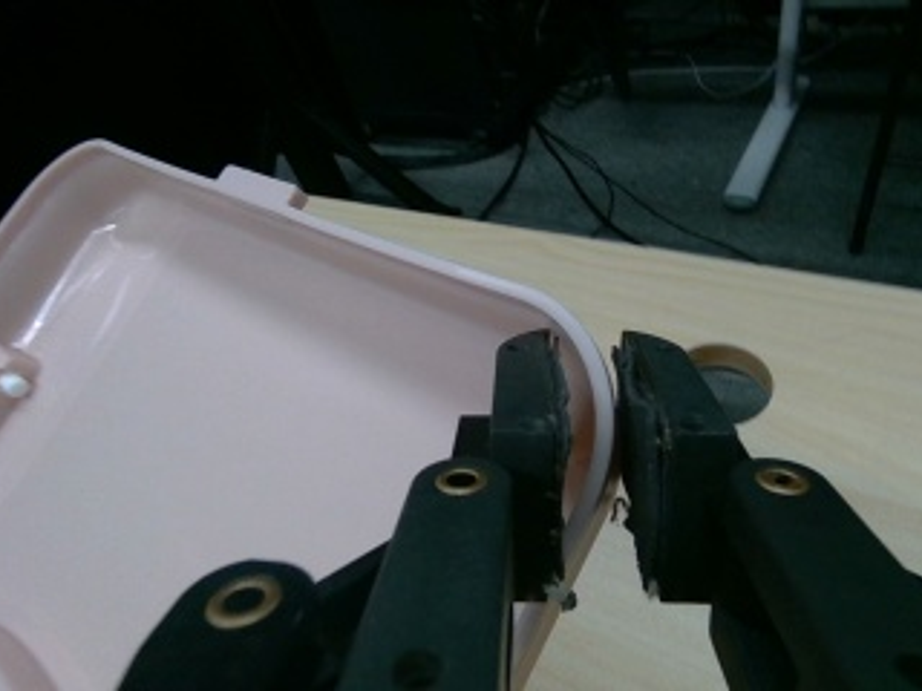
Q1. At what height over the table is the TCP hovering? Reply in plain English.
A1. The tips are 0.161 m up.

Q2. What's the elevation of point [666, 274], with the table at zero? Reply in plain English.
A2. It's 0.000 m up.

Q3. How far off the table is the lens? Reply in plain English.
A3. It's 0.249 m up.

